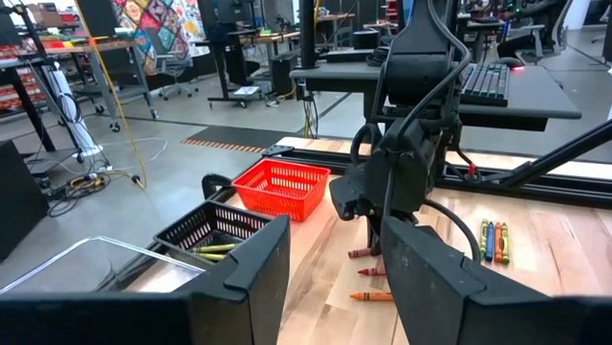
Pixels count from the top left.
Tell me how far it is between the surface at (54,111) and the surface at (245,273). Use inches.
~155.2 inches
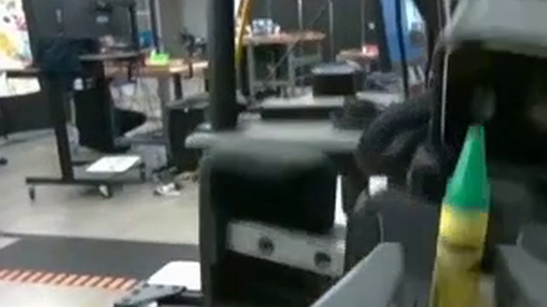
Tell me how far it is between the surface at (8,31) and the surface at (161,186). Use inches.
~95.2 inches
